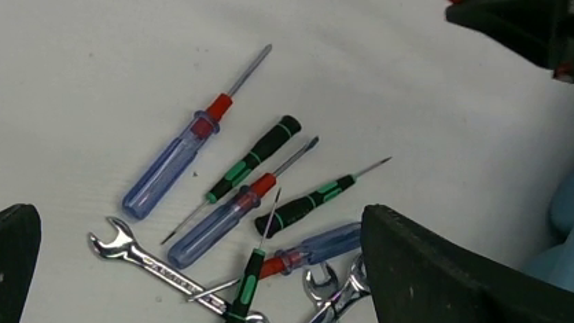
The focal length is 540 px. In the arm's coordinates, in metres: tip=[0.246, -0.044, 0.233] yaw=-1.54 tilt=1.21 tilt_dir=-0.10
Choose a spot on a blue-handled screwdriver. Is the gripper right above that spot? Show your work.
Blue-handled screwdriver: at (180, 151)
Spot straight below the gripper: (97, 278)
Gap right in the image ≈ 0.053 m
Gap up in the image ≈ 0.090 m
Image right, in the arm's axes = (cos(yaw), sin(yaw)) = (cos(-1.54), sin(-1.54)) = (0.031, -1.000)
Image up, in the arm's axes = (-sin(yaw), cos(yaw)) = (1.000, 0.031)
Move = gap right × image right + gap up × image up = 0.053 × (0.031, -1.000) + 0.090 × (1.000, 0.031) = (0.092, -0.050) m
New position = tip + move = (0.246, -0.044) + (0.092, -0.050) = (0.338, -0.094) m
Length of the move = √(0.092² + (-0.050)²) = 0.105 m
Lined up (within 0.02 m)? 0.105 ≥ 0.02, so no
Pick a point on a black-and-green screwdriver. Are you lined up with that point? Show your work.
Black-and-green screwdriver: at (293, 210)
Spot straight below the gripper: (97, 278)
Gap right in the image ≈ 0.144 m
Gap up in the image ≈ 0.053 m
Image right, in the arm's axes = (cos(yaw), sin(yaw)) = (cos(-1.54), sin(-1.54)) = (0.031, -1.000)
Image up, in the arm's axes = (-sin(yaw), cos(yaw)) = (1.000, 0.031)
Move = gap right × image right + gap up × image up = 0.144 × (0.031, -1.000) + 0.053 × (1.000, 0.031) = (0.057, -0.142) m
New position = tip + move = (0.246, -0.044) + (0.057, -0.142) = (0.303, -0.186) m
Length of the move = √(0.057² + (-0.142)²) = 0.153 m
Lined up (within 0.02 m)? 0.153 ≥ 0.02, so no
